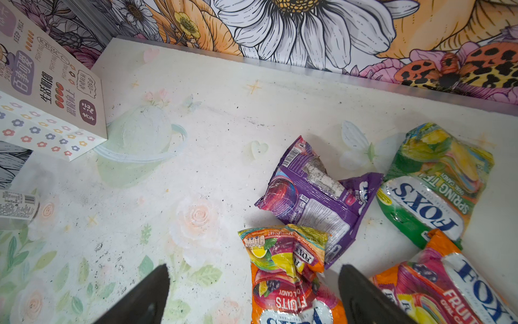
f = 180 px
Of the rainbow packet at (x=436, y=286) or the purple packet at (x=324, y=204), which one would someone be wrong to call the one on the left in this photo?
the rainbow packet
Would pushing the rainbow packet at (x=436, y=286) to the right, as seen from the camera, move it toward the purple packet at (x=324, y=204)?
no
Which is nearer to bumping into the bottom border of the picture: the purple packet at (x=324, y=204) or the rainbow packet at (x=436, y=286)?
the rainbow packet
